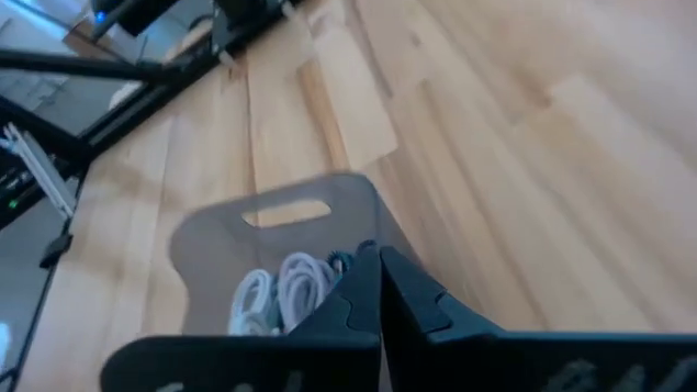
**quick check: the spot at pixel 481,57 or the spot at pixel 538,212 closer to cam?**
the spot at pixel 538,212

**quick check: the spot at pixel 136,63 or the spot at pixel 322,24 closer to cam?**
the spot at pixel 322,24

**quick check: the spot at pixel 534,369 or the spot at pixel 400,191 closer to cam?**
the spot at pixel 534,369

